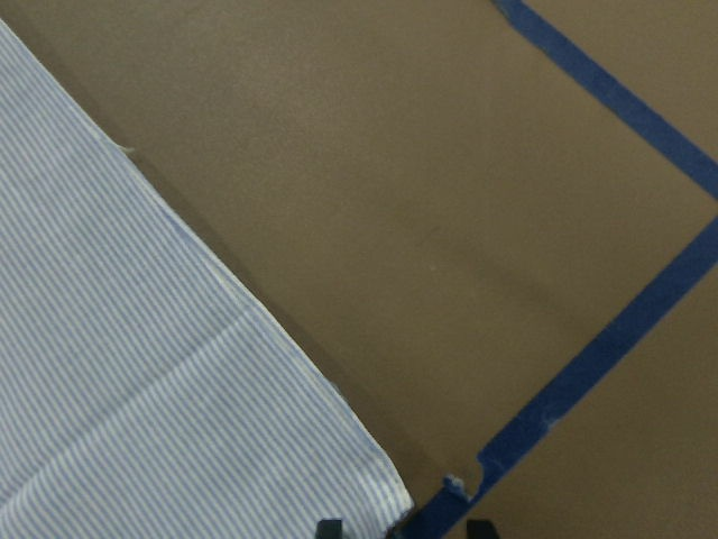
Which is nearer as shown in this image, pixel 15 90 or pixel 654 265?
pixel 654 265

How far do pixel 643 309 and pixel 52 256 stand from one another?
20.1 cm

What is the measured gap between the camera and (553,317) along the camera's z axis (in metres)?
0.166

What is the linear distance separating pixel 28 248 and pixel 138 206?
0.139 ft

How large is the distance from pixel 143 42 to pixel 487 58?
0.431 ft

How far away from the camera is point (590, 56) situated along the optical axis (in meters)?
0.183

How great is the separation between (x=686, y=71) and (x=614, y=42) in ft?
0.085

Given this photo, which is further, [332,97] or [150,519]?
[332,97]

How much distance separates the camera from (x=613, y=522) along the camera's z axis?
0.152 m

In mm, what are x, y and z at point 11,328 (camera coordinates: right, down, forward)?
(-121, 21, 179)

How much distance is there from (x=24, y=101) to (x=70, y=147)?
0.029m

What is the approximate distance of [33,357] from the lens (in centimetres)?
17.6

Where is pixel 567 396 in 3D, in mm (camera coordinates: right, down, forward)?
(64, 40, 161)

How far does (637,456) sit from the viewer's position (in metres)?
0.155

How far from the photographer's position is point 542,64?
0.184 m

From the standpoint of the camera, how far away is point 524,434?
0.160 metres

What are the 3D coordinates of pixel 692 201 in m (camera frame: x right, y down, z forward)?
(0.109, -0.022, 0.169)

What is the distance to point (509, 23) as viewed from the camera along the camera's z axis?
188 mm

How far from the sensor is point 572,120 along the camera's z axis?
17.9 cm

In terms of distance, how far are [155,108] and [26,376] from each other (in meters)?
0.105

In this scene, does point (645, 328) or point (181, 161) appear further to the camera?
point (181, 161)
